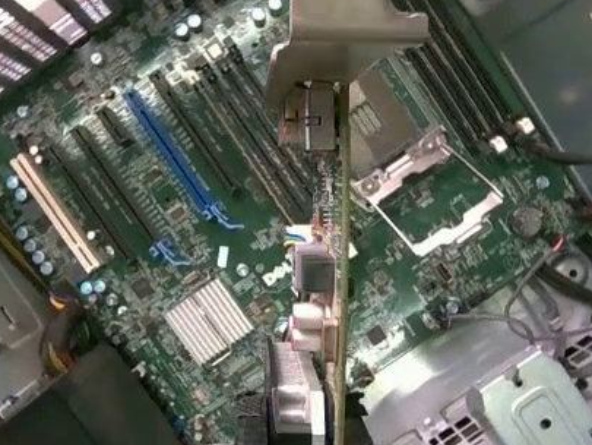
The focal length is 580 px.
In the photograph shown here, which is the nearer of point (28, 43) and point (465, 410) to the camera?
point (28, 43)

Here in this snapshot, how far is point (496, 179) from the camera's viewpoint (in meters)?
0.386

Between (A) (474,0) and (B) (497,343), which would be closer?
(A) (474,0)

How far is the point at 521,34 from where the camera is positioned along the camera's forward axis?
346 mm

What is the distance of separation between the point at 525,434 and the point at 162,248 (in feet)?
0.769

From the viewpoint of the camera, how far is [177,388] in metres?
0.378

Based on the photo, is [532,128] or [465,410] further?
[465,410]

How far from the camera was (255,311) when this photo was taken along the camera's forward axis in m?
0.378

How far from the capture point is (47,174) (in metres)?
0.366

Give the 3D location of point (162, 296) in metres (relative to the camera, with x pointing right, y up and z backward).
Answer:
(-0.088, -0.049, -0.375)

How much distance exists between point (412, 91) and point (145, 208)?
7.47 inches

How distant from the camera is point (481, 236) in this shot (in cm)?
38.7

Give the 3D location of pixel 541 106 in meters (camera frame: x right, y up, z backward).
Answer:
(0.155, 0.073, -0.373)

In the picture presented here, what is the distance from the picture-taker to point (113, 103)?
1.209 ft

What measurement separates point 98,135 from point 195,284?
0.115 metres

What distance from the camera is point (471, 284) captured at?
0.388 metres

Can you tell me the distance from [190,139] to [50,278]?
0.426ft

